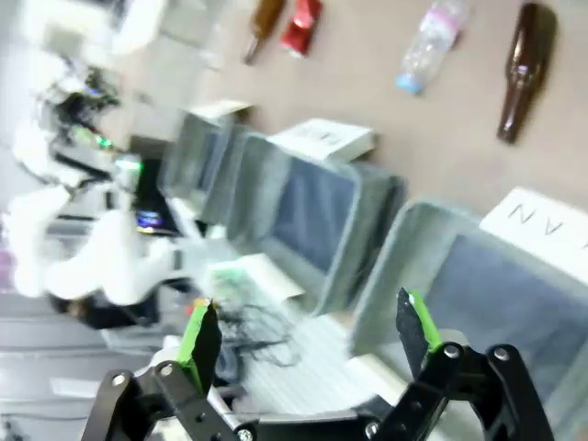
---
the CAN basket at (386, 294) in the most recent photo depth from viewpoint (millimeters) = 385
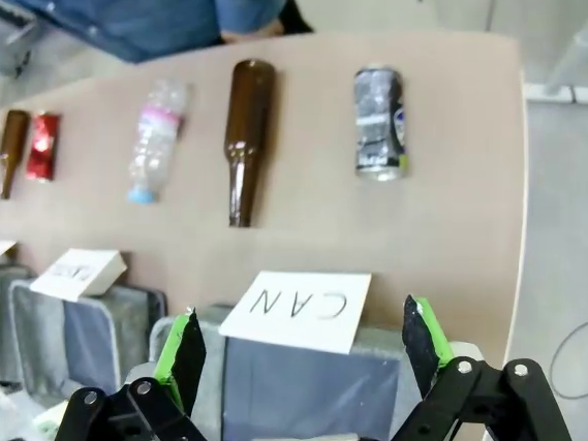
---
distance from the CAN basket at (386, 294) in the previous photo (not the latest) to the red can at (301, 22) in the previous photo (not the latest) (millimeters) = 599
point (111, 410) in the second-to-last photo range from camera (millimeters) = 76
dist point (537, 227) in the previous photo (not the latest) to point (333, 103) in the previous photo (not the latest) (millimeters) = 448
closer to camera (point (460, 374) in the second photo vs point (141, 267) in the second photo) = point (460, 374) in the second photo
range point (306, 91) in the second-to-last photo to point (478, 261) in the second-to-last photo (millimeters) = 509
